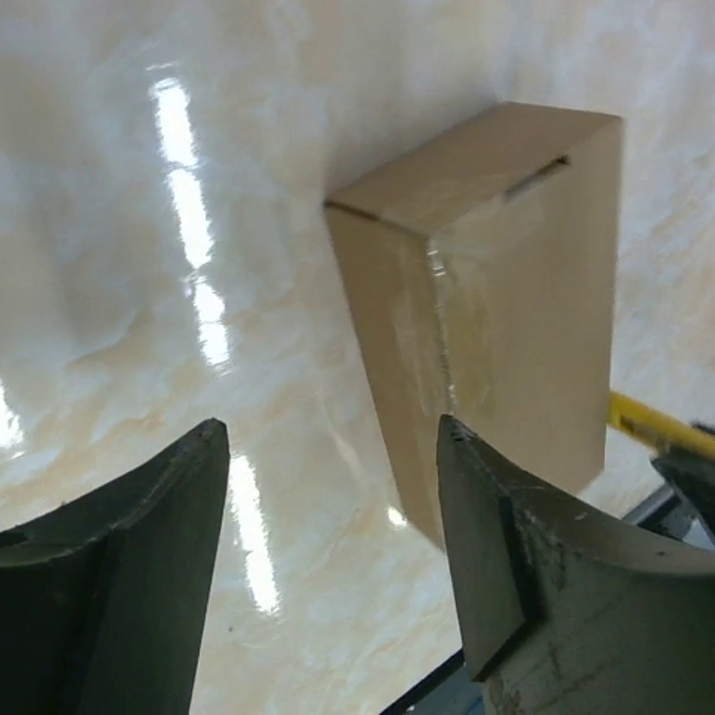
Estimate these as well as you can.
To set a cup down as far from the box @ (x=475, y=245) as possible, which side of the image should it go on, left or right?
left
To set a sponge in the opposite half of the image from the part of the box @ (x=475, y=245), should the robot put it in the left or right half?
left
